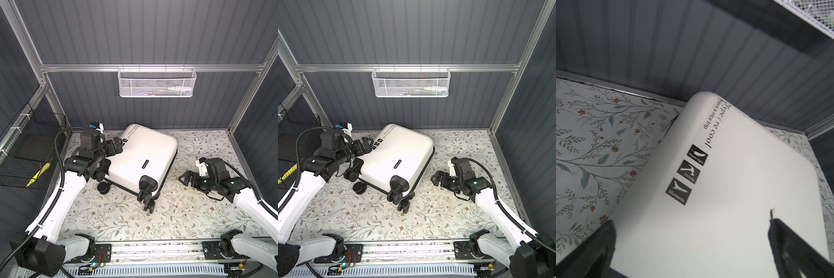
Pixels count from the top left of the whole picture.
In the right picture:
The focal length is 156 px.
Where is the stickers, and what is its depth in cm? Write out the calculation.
Position in the image: (686, 174)
Endpoints: (680, 166), (697, 177)
Span in pixels = sqrt((697 - 680)**2 + (177 - 166)**2) = 20 px
Actual span ~ 2.6 cm
Depth = focal length * actual span / span in pixels = 156 * 2.6 / 20 = 20.3 cm
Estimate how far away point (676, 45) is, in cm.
41.6
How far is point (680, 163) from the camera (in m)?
0.21
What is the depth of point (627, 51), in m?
0.42
